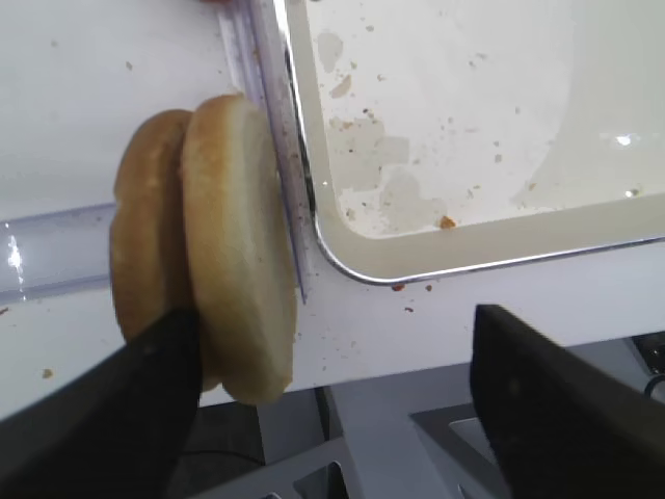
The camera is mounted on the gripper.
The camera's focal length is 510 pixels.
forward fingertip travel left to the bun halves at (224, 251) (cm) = 0.5
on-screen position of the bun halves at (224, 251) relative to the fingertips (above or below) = above
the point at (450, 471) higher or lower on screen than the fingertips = lower
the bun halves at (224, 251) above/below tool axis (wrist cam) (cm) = 2.2 up
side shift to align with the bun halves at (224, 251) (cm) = 2.6 to the left
